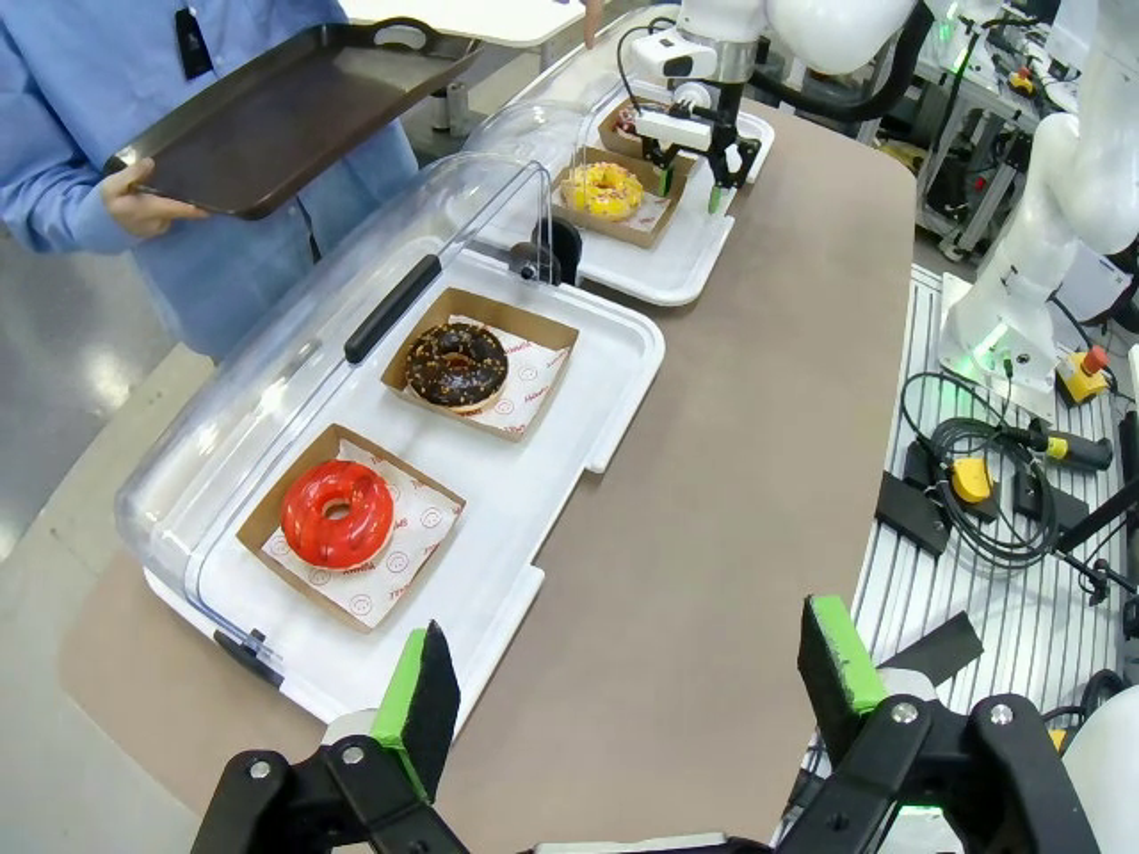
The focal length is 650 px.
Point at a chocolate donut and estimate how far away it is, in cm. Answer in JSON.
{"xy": [456, 363], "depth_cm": 57.3}
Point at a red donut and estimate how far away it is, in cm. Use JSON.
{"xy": [339, 507], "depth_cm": 49.4}
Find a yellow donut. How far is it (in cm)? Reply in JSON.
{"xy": [607, 191], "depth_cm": 71.9}
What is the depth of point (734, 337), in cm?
65.5
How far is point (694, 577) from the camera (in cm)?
51.3
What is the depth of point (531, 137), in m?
0.52
